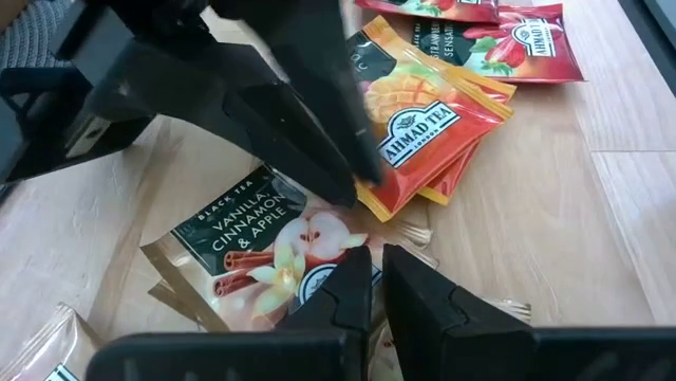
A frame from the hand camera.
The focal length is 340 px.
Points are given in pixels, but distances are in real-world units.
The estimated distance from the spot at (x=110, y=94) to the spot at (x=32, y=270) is 6.9 centimetres.
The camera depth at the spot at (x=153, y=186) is 13.5 centimetres.
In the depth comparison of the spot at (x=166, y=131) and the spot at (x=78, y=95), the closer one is the spot at (x=78, y=95).
